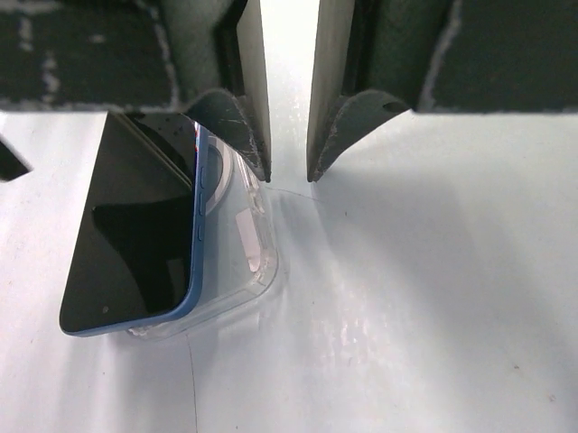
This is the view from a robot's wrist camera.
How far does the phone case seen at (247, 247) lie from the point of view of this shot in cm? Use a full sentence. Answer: The camera sees the phone case seen at (247, 247) at a depth of 15.5 cm.
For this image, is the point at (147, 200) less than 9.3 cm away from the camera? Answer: no
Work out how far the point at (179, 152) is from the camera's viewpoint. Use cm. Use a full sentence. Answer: The distance between the lens and the point at (179, 152) is 18.2 cm.
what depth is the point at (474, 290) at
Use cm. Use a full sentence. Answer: The point at (474, 290) lies at roughly 10.9 cm from the camera.
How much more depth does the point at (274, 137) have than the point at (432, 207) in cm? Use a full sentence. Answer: Along the depth axis, the point at (274, 137) lies beyond the point at (432, 207) by 4.9 cm.
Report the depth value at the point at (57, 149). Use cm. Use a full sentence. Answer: The estimated depth of the point at (57, 149) from the camera is 27.8 cm.
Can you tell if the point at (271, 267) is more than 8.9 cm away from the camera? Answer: yes
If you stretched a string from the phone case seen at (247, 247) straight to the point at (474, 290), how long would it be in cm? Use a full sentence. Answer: Taking depth into account, the phone case seen at (247, 247) and the point at (474, 290) are 8.9 cm apart.
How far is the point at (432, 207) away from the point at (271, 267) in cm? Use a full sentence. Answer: A straight line from the point at (432, 207) to the point at (271, 267) would be 6.6 cm long.
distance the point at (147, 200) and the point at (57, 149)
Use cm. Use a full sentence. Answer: Going straight from the point at (147, 200) to the point at (57, 149) covers 15.7 cm.
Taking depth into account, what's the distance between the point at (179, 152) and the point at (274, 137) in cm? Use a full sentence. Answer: In the real scene, the point at (179, 152) and the point at (274, 137) are separated by 5.0 cm, point to point.
